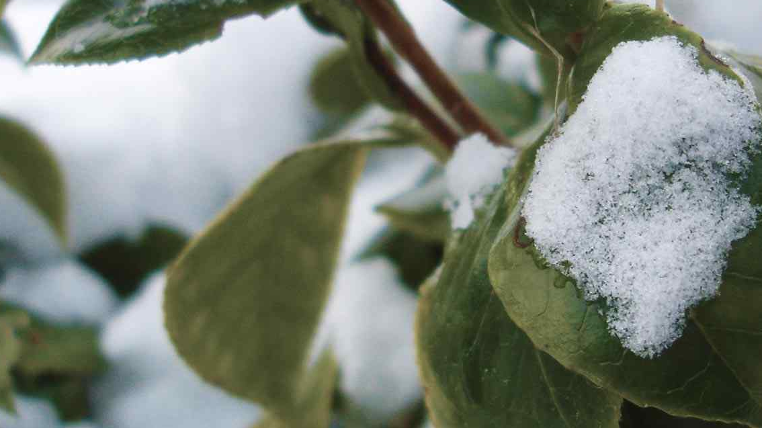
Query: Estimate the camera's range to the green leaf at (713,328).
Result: 169 mm.
